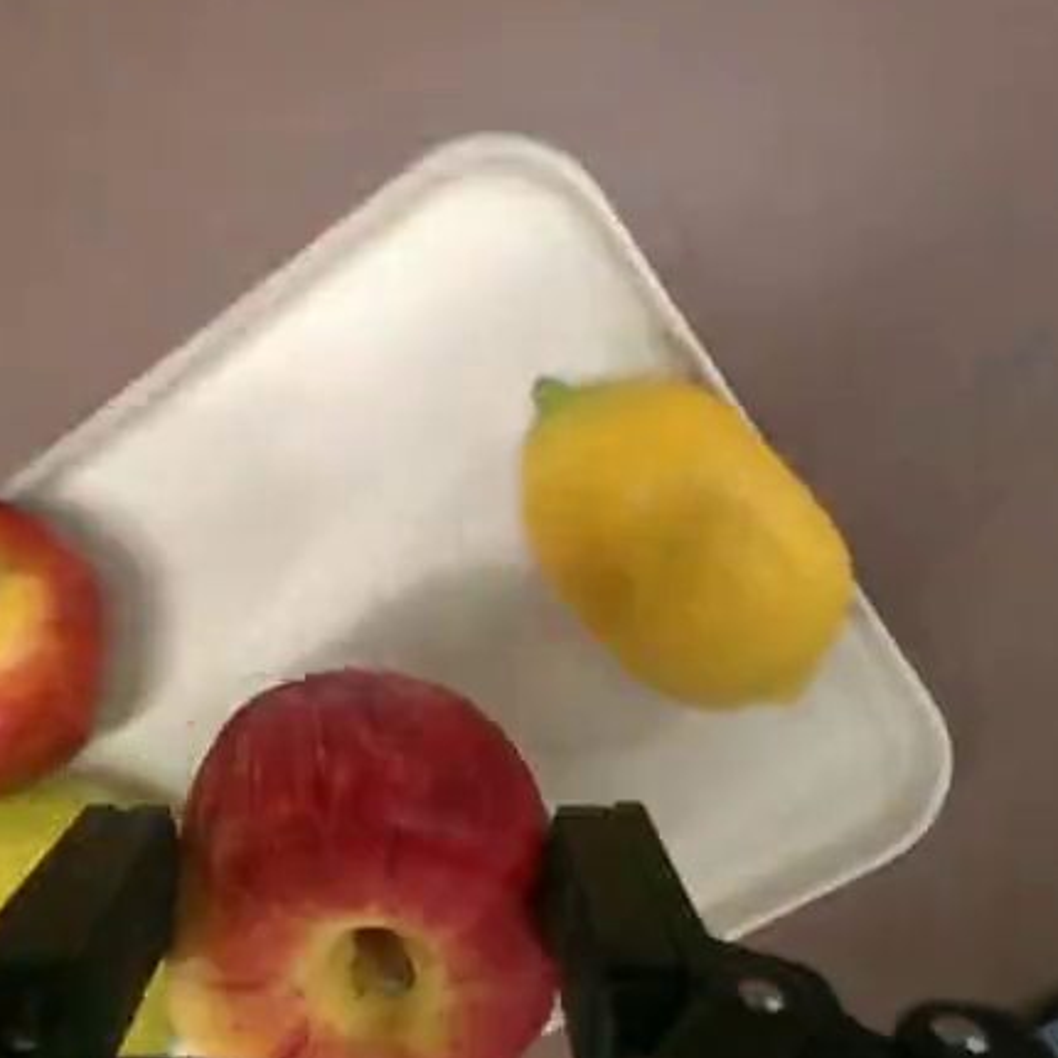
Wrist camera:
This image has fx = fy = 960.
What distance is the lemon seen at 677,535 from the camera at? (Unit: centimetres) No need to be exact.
That's 20cm.
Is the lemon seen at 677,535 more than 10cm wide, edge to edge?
no
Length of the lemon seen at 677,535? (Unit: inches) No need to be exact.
around 4in
